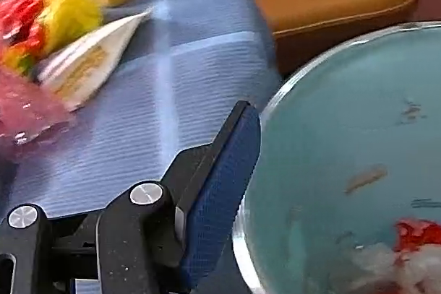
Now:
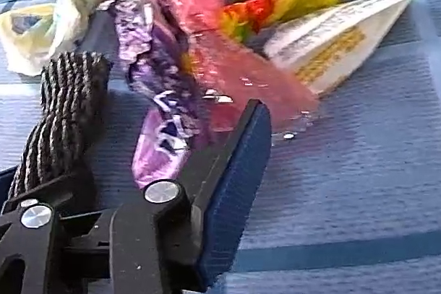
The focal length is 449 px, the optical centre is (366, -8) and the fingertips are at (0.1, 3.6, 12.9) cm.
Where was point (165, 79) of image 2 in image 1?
out of view
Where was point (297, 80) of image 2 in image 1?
[57, 96]
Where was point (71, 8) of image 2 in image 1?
out of view
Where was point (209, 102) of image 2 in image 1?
out of view
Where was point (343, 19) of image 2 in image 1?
[88, 42]
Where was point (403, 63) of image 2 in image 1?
[139, 72]
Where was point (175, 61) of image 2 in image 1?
out of view
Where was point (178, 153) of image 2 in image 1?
out of view
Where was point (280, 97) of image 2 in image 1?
[35, 112]
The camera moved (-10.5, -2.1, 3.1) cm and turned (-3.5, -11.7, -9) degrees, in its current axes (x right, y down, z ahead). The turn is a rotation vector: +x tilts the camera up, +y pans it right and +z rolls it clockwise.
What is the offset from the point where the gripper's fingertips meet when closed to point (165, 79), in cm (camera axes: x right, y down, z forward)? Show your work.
Same point in image 1: out of view, so can't triangulate
Estimated depth ≈ 18.1 cm
Right of the camera ≈ -8.8 cm
Down from the camera ≈ 3.8 cm
From the fingertips = (right, down, depth) − fingertips = (-8.8, 3.8, 18.1) − (0.1, 3.6, 12.9) = (-8.9, 0.2, 5.2) cm
Between the fingers? no
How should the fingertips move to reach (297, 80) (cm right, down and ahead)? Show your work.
Same point in image 1: (57, 96)
Lens distortion: too large to triangulate
Estimated depth ≈ 20.5 cm
Right of the camera = (x − centre x) × depth / focal length = (297 − 366) × 20.5 / 449 = -3.2 cm
Down from the camera = (y − centre y) × depth / focal length = (80 − (-8)) × 20.5 / 449 = 4.0 cm
From the fingertips = (right, down, depth) − fingertips = (-3.2, 4.0, 20.5) − (0.1, 3.6, 12.9) = (-3.3, 0.4, 7.6) cm
Between the fingers? no
